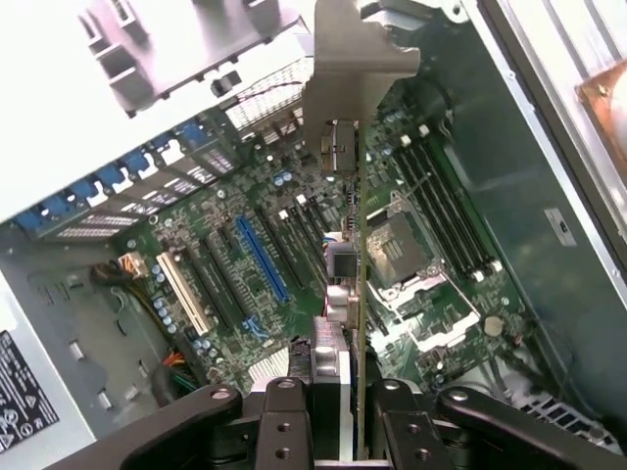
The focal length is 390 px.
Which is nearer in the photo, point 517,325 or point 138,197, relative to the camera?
point 138,197

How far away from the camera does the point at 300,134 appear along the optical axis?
0.375 m

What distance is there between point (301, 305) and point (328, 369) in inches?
10.27

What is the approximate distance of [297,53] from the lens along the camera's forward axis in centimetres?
22.7

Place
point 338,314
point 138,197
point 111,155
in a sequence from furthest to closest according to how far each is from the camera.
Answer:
1. point 138,197
2. point 111,155
3. point 338,314

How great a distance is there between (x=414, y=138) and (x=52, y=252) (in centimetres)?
32.2

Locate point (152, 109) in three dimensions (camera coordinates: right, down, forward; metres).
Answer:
(-0.094, -0.077, 0.226)

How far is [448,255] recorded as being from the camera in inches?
14.82

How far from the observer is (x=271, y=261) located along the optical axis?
37.6 centimetres

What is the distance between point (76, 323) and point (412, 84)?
0.346 metres

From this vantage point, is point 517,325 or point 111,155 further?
point 517,325

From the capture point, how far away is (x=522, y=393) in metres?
0.397

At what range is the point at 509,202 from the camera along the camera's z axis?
0.315 metres

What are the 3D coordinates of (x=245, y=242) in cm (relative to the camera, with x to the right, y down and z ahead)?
(-6.5, 0.3, 37.6)

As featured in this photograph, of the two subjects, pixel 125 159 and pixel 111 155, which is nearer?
pixel 111 155

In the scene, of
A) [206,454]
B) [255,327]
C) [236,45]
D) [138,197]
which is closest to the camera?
[206,454]

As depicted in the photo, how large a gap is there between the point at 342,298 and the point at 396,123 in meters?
0.286

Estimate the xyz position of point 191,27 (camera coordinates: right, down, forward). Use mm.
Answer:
(-123, -216, 390)

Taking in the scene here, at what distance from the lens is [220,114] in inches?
11.03

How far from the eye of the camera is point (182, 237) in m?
0.376

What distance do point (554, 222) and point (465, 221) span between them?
0.106 metres

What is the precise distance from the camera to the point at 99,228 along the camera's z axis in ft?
1.057

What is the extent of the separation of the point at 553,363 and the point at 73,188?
0.449 metres
